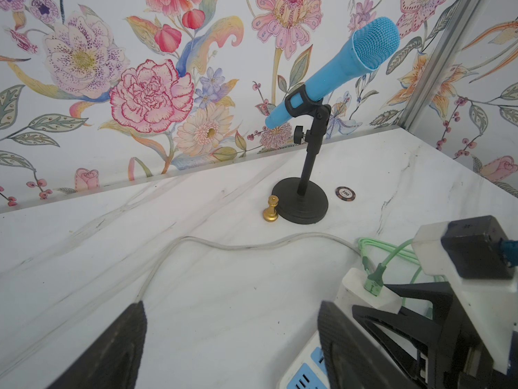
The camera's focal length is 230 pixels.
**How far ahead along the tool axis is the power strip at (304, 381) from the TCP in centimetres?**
Approx. 7.1 cm.

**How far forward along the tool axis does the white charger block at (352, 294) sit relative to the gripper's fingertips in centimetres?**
Approx. 11.5 cm.

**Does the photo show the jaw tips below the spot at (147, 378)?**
No.

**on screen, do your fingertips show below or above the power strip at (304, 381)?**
Above.

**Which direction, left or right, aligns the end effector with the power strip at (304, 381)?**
Right.

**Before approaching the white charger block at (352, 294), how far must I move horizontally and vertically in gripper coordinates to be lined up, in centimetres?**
Right: 13.1 cm, down: 12.9 cm.

